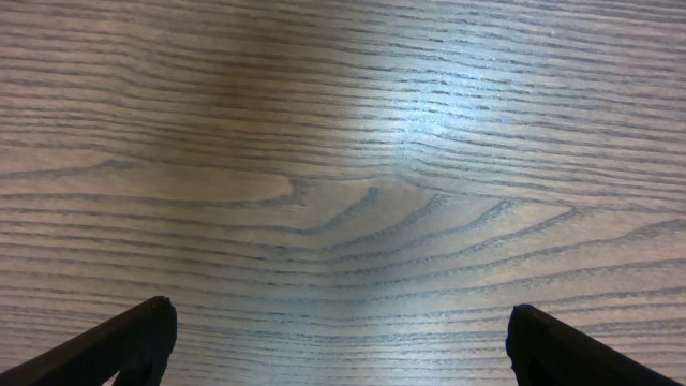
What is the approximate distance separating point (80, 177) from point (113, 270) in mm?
48

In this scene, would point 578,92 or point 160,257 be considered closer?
point 578,92

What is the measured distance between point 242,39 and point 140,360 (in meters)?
0.123

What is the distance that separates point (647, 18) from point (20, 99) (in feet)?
0.888

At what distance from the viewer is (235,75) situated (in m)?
0.150

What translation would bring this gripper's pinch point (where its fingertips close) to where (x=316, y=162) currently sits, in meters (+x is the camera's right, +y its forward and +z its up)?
(-0.011, 0.063, 0.048)

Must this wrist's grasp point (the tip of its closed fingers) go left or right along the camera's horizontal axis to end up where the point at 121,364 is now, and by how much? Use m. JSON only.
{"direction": "left", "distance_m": 0.047}

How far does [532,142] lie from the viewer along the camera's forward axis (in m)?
0.155

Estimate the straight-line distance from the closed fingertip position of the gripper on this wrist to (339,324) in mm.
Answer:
89

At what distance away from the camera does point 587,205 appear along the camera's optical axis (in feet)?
0.528

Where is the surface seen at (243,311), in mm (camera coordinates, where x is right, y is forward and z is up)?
(-51, 176, -60)

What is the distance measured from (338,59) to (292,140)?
40mm

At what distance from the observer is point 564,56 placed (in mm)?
146

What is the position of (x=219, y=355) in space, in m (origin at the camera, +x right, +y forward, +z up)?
(-0.066, 0.183, -0.085)

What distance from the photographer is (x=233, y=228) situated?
0.166m

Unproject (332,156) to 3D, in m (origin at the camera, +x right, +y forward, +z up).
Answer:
(-0.005, 0.157, 0.017)

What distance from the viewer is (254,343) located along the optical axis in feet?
0.593

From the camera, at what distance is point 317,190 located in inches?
6.35

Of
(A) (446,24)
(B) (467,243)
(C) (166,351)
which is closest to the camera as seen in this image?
(C) (166,351)

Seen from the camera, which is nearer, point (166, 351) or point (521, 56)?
point (166, 351)

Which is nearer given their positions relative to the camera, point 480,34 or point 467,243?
point 480,34

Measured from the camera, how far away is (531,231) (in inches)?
6.47

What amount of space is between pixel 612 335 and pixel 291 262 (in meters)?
0.168

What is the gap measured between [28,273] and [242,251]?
0.362ft

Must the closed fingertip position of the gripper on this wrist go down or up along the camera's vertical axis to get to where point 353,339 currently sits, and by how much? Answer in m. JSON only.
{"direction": "down", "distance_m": 0.041}

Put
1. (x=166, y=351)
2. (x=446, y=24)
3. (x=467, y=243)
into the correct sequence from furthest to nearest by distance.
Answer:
1. (x=467, y=243)
2. (x=446, y=24)
3. (x=166, y=351)

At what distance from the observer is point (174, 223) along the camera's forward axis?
0.166 m
